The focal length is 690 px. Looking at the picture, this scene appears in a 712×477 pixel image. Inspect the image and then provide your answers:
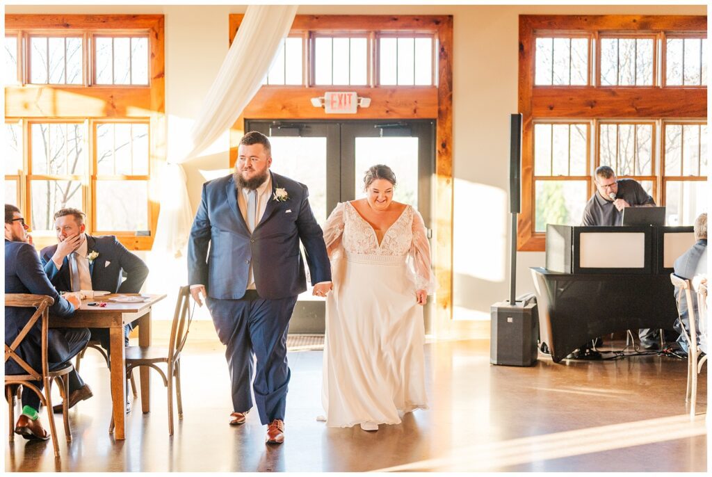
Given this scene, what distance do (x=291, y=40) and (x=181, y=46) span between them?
114 cm

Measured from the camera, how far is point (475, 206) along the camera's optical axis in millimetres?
7254

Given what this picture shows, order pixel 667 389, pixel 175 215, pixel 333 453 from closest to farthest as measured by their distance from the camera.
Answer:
pixel 333 453 < pixel 667 389 < pixel 175 215

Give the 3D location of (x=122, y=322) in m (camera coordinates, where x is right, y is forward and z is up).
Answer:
(-1.29, 3.82, -0.46)

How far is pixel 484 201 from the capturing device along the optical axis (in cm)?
725

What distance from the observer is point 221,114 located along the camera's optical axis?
642cm

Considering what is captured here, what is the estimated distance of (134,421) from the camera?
4246mm

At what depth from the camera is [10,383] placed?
11.8 feet

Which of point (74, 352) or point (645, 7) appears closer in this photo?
point (74, 352)

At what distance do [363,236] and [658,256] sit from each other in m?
3.09

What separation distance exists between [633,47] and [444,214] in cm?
265

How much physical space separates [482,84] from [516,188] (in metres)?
1.64

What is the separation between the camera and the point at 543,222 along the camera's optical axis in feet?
24.1

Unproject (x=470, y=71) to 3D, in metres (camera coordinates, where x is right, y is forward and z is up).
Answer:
(1.19, 7.21, 1.74)

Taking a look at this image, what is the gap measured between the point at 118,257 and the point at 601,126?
5089mm

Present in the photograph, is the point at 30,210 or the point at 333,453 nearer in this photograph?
the point at 333,453

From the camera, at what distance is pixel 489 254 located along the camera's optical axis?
725 centimetres

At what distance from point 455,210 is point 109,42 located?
159 inches

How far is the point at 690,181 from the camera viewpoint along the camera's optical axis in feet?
24.2

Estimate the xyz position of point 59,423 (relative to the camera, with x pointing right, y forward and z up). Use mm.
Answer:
(-1815, 4254, -1134)

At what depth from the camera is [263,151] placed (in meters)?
3.83

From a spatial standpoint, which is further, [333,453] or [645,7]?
[645,7]

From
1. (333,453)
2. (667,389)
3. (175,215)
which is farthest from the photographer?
(175,215)
